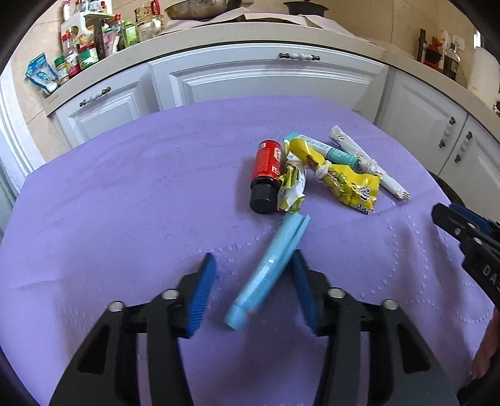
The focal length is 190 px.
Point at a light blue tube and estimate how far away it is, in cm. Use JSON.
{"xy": [266, 272], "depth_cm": 10.2}
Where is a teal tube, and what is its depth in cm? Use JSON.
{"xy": [330, 153], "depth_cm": 17.7}
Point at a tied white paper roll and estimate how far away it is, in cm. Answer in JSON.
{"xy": [366, 162], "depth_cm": 16.9}
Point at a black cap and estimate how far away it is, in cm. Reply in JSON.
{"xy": [264, 199], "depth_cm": 13.3}
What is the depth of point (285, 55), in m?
0.364
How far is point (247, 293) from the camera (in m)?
0.095
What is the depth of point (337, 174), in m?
0.141
